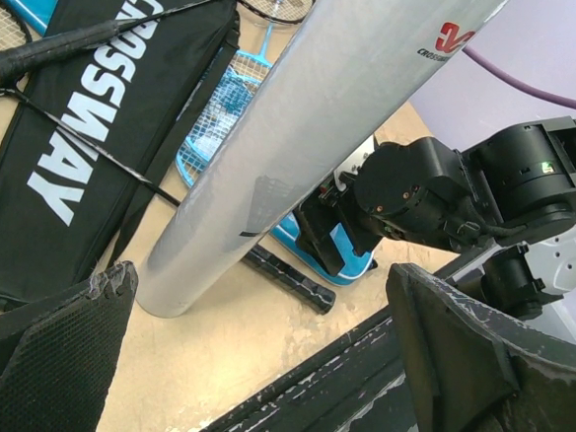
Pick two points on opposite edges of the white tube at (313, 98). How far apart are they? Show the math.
Actual span ≈ 5.7 cm
Endpoints: (277, 61), (357, 145)
Span in pixels = √((357 − 277)² + (145 − 61)²) = 116 px
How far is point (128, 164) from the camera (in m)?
0.457
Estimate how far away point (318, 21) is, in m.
0.184
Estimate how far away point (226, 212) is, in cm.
26.7
